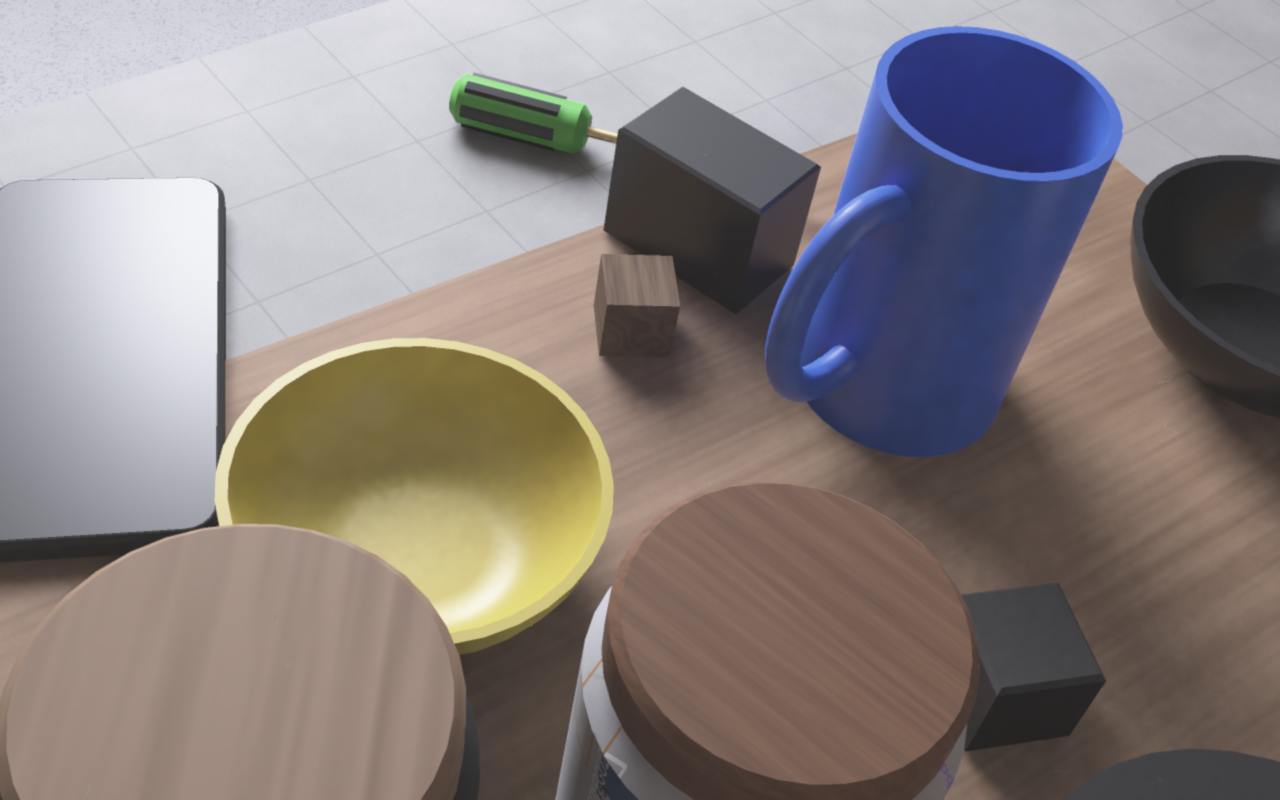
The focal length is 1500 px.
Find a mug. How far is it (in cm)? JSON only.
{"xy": [943, 239], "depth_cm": 38.6}
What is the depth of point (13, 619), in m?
0.371
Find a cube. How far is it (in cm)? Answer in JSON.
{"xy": [1028, 667], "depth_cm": 36.5}
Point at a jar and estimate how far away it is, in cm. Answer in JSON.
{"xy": [773, 658], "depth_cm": 26.0}
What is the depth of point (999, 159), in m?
0.437
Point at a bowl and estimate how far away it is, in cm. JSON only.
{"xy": [431, 475], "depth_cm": 41.3}
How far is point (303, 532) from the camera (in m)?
0.254
